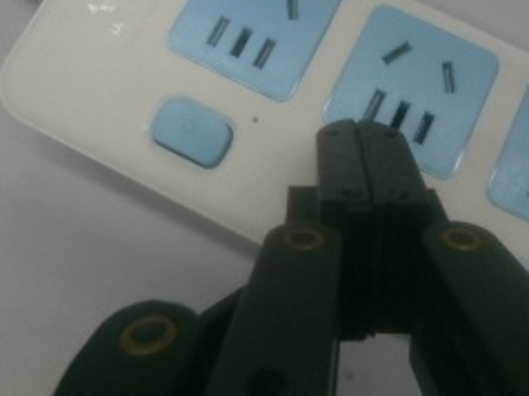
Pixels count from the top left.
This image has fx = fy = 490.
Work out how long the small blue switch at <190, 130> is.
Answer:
Roughly 0.02 m.
